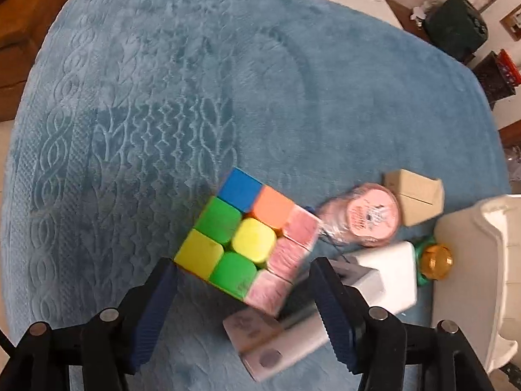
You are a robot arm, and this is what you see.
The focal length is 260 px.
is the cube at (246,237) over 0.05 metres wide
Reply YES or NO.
NO
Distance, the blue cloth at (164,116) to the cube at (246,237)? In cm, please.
roughly 11.0 centimetres
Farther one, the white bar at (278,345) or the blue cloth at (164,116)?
the blue cloth
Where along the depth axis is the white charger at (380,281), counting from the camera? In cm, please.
roughly 12.8 centimetres
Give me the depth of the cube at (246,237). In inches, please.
roughly 4.6 inches
